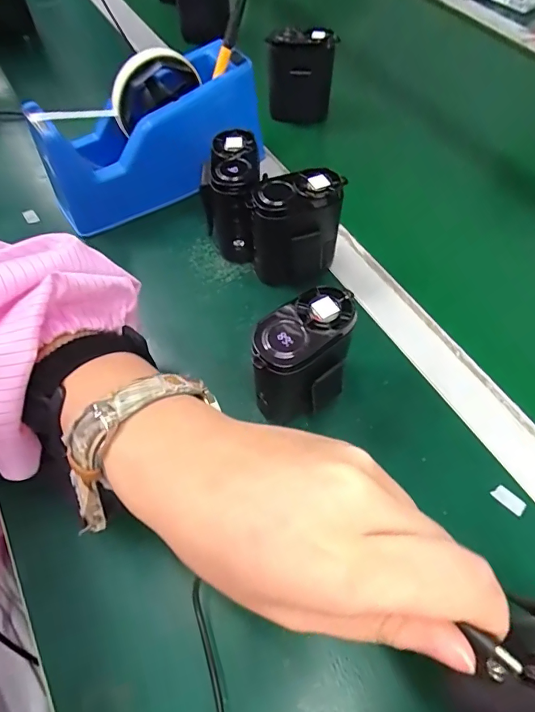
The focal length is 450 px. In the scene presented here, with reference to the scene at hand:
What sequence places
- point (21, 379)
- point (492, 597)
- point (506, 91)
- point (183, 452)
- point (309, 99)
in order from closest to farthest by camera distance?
point (492, 597) < point (183, 452) < point (21, 379) < point (309, 99) < point (506, 91)

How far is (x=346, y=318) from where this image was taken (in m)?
0.260

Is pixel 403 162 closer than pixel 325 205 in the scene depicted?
No

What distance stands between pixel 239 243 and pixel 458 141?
1.891ft

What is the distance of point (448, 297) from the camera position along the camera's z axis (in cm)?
92.1

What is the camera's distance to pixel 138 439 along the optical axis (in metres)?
0.177

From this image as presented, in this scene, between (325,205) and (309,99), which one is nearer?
(325,205)

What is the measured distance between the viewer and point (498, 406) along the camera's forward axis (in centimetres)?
32.1

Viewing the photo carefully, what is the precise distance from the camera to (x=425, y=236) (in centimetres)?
83.6

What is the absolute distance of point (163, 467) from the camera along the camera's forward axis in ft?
0.555

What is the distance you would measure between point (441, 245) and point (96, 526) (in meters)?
0.836

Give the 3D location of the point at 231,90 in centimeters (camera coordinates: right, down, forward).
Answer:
(-3.3, -24.3, 40.8)

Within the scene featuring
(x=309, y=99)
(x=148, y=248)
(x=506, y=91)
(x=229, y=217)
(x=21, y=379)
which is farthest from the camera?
(x=506, y=91)

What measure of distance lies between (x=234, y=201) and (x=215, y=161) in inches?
1.63

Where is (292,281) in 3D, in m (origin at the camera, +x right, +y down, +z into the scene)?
(0.022, -0.064, 0.381)

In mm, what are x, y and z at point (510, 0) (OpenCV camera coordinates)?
(373, -546, 682)

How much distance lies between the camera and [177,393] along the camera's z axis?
19.7 cm

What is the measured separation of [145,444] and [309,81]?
0.473 meters

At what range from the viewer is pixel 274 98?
1.682 feet

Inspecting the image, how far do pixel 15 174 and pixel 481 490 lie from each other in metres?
0.574

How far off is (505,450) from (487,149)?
67.4 cm

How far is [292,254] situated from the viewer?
0.350m

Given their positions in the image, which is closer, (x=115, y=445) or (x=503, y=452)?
(x=115, y=445)
